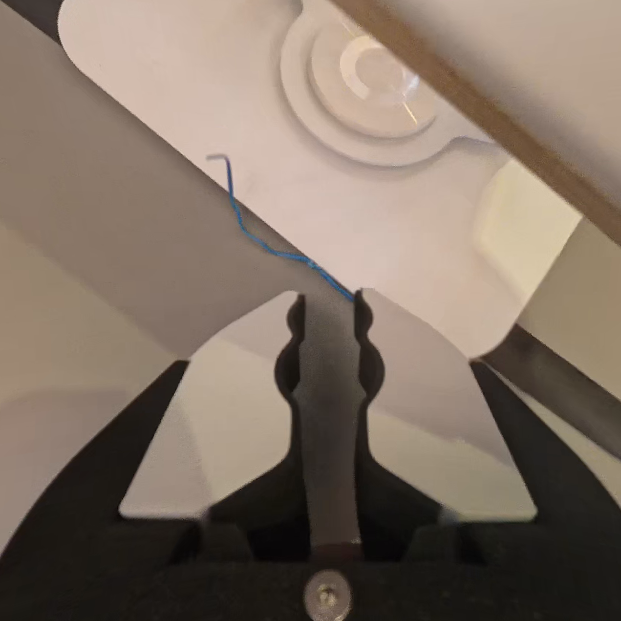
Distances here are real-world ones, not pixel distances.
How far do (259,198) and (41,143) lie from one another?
3.27 inches

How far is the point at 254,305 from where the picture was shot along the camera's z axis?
0.508ft

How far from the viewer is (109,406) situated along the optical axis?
13.9 cm

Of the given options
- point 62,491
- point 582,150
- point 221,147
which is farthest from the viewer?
point 221,147

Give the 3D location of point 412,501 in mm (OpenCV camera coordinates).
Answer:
(17, 32, 64)

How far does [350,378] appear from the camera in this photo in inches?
6.02

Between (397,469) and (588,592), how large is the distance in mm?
30

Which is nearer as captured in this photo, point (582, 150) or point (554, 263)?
point (582, 150)

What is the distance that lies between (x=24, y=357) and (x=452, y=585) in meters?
0.148

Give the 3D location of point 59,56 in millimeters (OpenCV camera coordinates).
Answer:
(-99, -101, 167)

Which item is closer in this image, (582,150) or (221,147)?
(582,150)

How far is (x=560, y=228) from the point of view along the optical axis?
0.178 m

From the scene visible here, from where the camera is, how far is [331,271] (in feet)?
0.519

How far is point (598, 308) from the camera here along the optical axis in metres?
0.175

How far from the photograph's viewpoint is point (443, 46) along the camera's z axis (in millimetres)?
44

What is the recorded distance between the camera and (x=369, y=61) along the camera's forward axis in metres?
0.176

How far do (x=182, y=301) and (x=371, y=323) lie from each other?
0.078 metres

